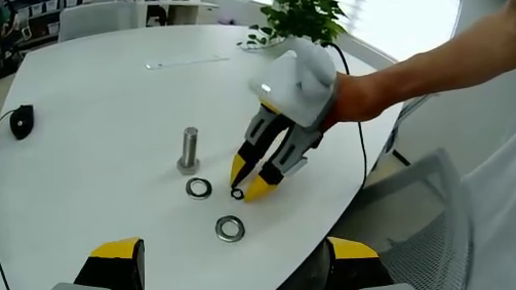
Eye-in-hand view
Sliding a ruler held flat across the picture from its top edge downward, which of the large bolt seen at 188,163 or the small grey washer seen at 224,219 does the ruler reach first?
the large bolt
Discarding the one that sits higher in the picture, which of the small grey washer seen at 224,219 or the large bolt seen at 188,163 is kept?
the small grey washer
